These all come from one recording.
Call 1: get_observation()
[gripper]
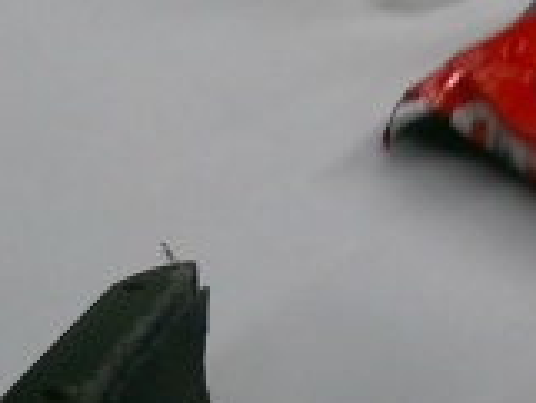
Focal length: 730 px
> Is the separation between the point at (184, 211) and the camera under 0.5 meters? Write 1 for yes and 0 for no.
1
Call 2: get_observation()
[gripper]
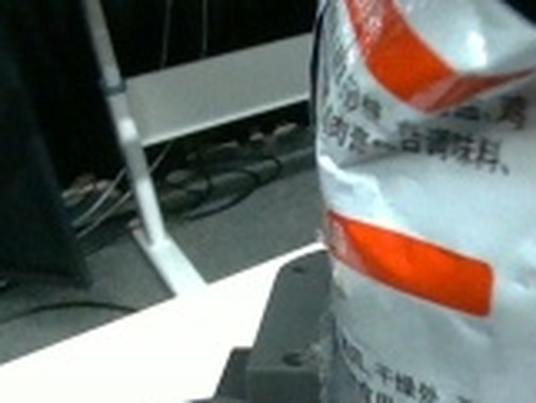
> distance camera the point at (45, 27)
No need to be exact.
1.56 meters.
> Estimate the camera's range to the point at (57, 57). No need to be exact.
1.59 meters.
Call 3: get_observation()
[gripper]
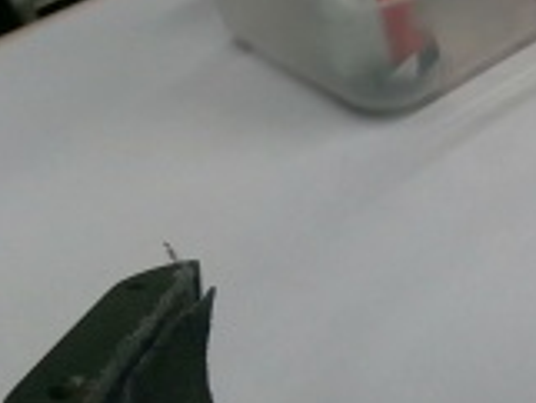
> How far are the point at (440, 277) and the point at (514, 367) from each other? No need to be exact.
0.04 meters.
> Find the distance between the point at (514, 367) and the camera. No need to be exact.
0.18 meters.
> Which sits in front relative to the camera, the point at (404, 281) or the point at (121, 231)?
The point at (404, 281).
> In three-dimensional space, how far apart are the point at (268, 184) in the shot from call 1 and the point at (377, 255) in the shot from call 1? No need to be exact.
0.04 meters.
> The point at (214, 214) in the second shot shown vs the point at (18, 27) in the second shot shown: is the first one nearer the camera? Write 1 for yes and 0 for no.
0
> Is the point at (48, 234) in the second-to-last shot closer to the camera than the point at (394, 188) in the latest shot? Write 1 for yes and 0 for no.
0
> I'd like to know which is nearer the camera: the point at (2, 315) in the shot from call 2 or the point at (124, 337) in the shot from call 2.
The point at (124, 337) in the shot from call 2.
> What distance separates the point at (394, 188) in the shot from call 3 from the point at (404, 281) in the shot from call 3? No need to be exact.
0.04 meters.
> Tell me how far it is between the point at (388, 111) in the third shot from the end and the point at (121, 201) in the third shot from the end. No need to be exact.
0.10 meters.
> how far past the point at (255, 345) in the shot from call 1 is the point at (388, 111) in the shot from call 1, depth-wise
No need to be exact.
0.08 meters.
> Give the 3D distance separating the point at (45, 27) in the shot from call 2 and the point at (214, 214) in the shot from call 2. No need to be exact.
0.56 meters.
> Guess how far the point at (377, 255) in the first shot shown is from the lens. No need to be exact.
0.20 meters.
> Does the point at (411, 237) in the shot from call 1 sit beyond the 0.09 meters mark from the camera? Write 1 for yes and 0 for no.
1
